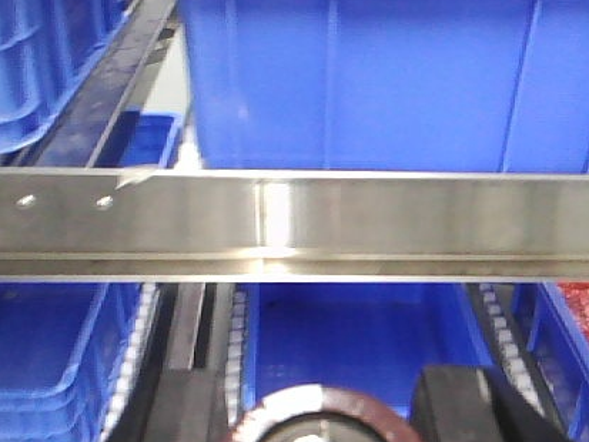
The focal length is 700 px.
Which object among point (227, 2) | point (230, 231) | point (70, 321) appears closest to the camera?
point (227, 2)

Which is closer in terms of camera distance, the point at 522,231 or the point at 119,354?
the point at 522,231

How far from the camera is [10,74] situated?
1.874ft

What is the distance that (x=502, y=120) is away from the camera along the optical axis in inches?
20.73

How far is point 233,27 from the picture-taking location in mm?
485

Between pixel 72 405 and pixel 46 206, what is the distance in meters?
0.414

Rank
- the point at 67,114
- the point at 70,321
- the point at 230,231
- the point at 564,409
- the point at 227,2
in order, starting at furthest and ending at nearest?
the point at 70,321, the point at 564,409, the point at 67,114, the point at 230,231, the point at 227,2

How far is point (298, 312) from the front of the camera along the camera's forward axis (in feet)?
3.678

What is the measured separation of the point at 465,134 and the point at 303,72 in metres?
0.134

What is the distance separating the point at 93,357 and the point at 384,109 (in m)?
0.571

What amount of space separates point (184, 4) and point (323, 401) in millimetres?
427

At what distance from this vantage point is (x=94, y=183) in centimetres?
52.8

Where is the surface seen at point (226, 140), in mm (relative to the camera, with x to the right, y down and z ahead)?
(-52, -62, 542)

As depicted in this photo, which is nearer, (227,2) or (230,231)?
(227,2)

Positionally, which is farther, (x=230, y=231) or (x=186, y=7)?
(x=230, y=231)

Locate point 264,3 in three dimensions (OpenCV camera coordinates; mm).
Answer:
(-20, -144, 469)

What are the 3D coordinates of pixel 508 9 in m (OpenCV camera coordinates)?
(0.145, -0.144, 0.477)

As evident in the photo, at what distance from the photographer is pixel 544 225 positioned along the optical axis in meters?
0.549

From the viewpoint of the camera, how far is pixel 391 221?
541 mm

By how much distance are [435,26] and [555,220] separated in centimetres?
18.2

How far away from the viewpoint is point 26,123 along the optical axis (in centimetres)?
60.1

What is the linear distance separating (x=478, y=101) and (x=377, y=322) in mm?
649

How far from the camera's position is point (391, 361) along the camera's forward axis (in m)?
1.069
